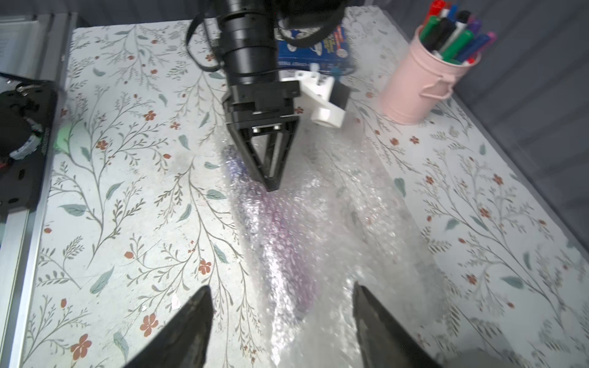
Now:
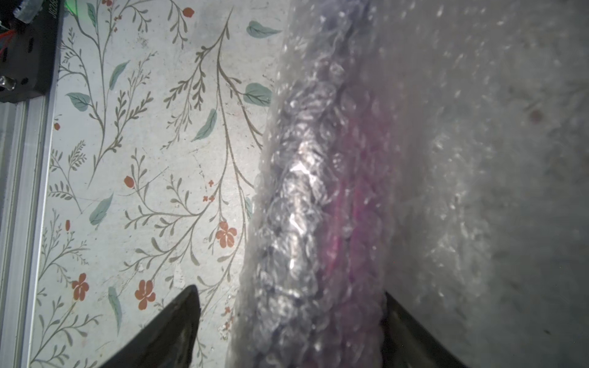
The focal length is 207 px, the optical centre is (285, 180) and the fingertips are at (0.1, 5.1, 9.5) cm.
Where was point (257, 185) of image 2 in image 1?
[220, 237]
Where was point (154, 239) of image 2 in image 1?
[153, 286]
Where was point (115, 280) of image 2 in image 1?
[120, 326]
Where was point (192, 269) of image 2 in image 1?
[184, 294]
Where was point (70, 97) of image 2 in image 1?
[63, 208]
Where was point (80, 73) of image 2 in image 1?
[75, 190]
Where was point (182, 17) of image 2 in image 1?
[163, 158]
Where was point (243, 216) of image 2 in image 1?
[213, 254]
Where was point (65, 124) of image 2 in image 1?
[58, 227]
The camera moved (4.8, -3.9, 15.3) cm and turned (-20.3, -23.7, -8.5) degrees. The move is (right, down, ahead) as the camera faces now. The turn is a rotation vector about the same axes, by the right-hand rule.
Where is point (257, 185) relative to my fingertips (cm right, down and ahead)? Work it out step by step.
Match in image 1: (220, 237)
Lens distortion: small
With the camera's turn undone = (220, 237) rotated by (20.3, 23.7, 8.5) degrees = (307, 157)
Disparity in x = 307 - 257 = 50 px
Pixels from centre = 307 - 285 = 22 px
Depth = (focal length × move right - pixels from centre × move ahead) / disparity = (207 × 4.8 - 22 × 15.3) / 50 = (993.6 - 336.6) / 50 = 657 / 50 = 13.1 cm
Right of the camera = (x - centre x) × depth / focal length = (257 - 285) × 13.1 / 207 = -1.8 cm
Down from the camera = (y - centre y) × depth / focal length = (185 - 180) × 13.1 / 207 = 0.3 cm
From the fingertips = (right, down, depth) - fingertips = (-1.8, 0.3, 13.1) - (0.1, 5.1, 9.5) = (-1.9, -4.8, 3.6) cm
Would the fingertips close on that exact spot? no
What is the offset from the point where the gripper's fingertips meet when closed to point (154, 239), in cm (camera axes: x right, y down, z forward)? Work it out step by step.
Match in image 1: (153, 286)
Lens distortion: small
With the camera's turn undone = (153, 286) rotated by (20.3, 23.7, 8.5) degrees = (253, 186)
Disparity in x = 253 - 154 = 99 px
Pixels from centre = 253 - 285 = -32 px
Depth = (focal length × move right - pixels from centre × move ahead) / disparity = (207 × 4.8 - (-32) × 15.3) / 99 = (993.6 - (-489.6)) / 99 = 1483.2 / 99 = 15.0 cm
Right of the camera ≈ -9.5 cm
Down from the camera ≈ 4.0 cm
From the fingertips = (right, down, depth) - fingertips = (-9.5, 4.0, 15.0) - (0.1, 5.1, 9.5) = (-9.6, -1.1, 5.5) cm
Would the fingertips close on that exact spot? no
